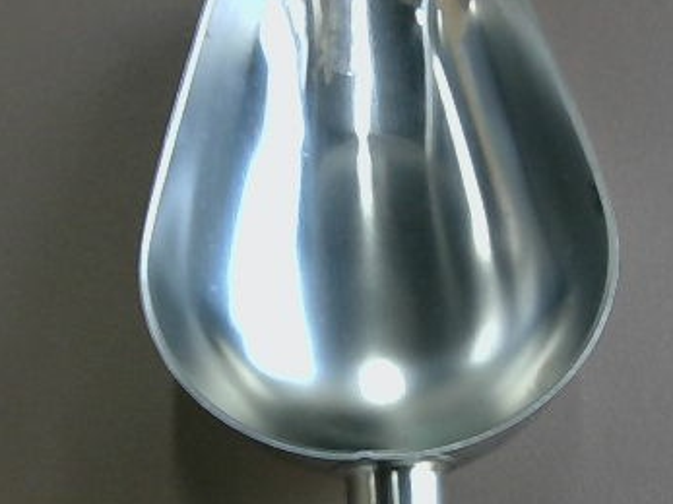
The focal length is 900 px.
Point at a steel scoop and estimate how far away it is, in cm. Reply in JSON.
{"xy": [379, 264], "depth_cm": 20.0}
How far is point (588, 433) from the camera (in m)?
0.21
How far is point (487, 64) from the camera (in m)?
0.21
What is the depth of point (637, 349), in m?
0.22
